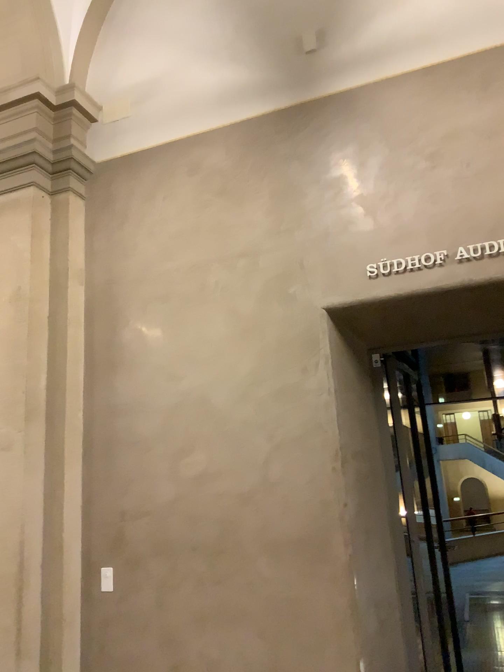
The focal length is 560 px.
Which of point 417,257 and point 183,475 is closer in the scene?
point 417,257

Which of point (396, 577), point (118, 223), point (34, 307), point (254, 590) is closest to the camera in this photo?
point (254, 590)

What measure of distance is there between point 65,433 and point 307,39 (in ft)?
10.6

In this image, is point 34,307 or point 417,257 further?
point 34,307

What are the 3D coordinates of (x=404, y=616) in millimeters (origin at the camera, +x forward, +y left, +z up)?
(3648, -1002, -1882)

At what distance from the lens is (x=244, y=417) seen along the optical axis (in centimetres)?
355

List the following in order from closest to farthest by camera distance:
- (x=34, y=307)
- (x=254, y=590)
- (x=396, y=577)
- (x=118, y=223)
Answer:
(x=254, y=590), (x=396, y=577), (x=34, y=307), (x=118, y=223)

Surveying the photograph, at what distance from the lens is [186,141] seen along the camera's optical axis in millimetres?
4180

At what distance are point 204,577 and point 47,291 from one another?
222 centimetres

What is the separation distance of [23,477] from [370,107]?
11.0 ft

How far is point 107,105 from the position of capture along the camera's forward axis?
179 inches

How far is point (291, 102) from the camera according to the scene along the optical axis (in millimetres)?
3912

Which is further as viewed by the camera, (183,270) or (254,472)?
(183,270)

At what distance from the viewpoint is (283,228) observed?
147 inches

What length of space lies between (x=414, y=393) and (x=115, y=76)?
358 cm

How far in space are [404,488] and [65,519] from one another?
248 cm

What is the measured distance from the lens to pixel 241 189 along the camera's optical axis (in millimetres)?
3914

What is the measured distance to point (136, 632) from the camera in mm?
3486

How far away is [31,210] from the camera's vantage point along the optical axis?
4.17m

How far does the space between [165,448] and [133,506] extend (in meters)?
0.43

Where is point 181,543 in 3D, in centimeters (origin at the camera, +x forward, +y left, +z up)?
(351, 44, -135)

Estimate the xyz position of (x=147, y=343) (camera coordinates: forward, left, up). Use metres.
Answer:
(3.92, 0.73, -0.11)

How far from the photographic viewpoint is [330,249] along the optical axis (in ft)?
11.7
